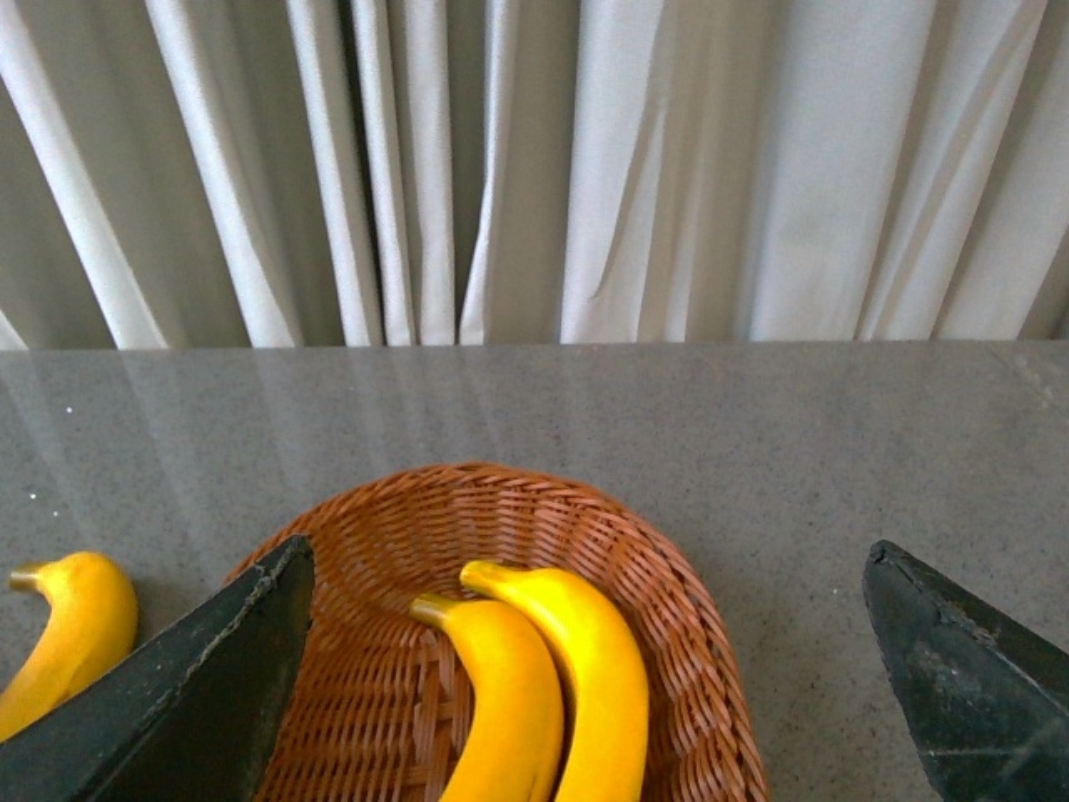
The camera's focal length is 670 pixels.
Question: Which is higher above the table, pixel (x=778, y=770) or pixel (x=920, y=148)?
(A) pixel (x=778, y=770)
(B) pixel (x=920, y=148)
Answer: B

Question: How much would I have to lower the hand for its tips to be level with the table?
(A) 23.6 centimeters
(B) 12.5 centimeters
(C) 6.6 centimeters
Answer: A

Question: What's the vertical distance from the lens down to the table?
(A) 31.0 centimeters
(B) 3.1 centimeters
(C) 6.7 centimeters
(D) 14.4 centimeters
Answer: A

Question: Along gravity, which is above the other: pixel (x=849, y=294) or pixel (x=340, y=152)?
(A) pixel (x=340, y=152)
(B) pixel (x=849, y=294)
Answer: A

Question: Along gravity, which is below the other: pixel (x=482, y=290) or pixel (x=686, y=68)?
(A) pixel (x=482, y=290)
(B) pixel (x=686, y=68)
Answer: A

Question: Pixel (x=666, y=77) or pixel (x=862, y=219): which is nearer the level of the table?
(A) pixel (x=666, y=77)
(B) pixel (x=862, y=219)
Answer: B

